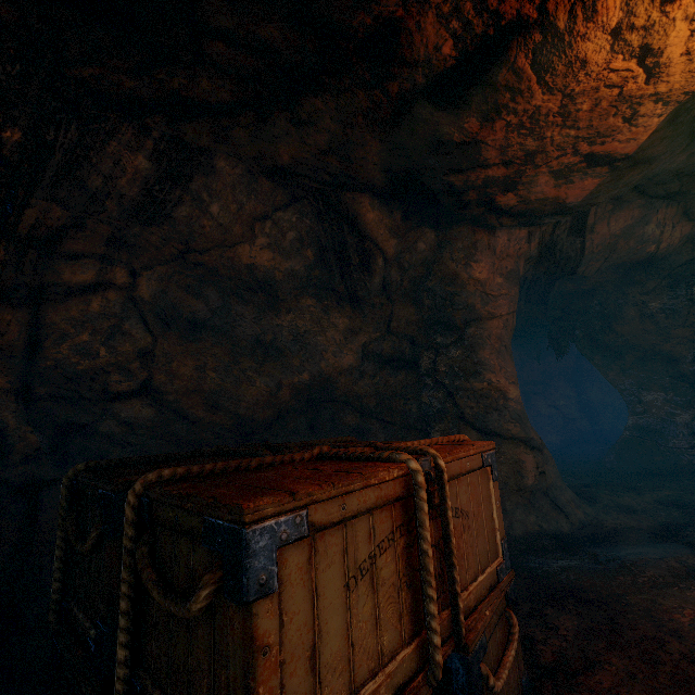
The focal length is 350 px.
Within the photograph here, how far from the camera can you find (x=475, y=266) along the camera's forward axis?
591cm

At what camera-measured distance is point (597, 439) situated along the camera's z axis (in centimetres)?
1446

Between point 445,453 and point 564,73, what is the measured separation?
326 cm

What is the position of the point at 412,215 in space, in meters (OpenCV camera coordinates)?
(1.09, -2.23, 5.88)

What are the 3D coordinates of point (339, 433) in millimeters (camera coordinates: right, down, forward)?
(-150, 1590, 6398)

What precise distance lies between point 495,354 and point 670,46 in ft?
13.1

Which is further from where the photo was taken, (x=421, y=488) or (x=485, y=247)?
(x=485, y=247)

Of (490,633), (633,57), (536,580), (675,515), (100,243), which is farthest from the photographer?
(675,515)

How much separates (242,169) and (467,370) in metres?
4.59

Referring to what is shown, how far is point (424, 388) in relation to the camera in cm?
646

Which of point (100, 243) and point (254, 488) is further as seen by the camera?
point (100, 243)

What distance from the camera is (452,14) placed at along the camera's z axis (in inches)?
108

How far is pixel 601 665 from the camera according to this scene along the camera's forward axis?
261cm

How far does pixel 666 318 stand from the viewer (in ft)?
25.5

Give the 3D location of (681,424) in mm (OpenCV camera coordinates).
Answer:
(8228, 1886, 8562)

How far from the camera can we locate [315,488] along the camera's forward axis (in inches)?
48.4

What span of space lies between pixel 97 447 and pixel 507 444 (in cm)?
591

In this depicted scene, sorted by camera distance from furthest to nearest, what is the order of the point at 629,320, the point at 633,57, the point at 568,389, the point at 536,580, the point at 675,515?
the point at 568,389 > the point at 629,320 > the point at 675,515 > the point at 536,580 > the point at 633,57

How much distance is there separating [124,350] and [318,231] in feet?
10.3

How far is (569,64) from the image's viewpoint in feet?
9.24

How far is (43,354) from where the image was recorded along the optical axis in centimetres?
402

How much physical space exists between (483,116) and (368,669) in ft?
14.0

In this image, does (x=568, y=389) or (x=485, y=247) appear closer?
(x=485, y=247)
